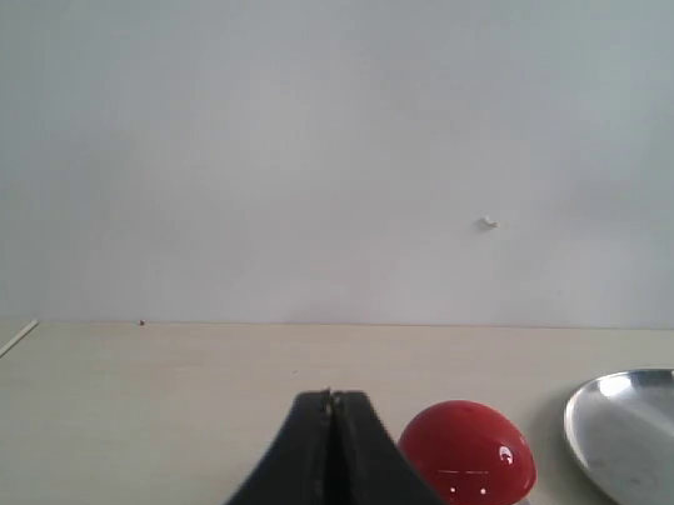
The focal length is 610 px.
Give me the depth of the red button. Use centimeters. A rough figure will do.
40 cm
how far should the hand go to the side and up or down to be in front of the red button
Use centimeters. A rough figure will do.
right 9 cm / down 17 cm
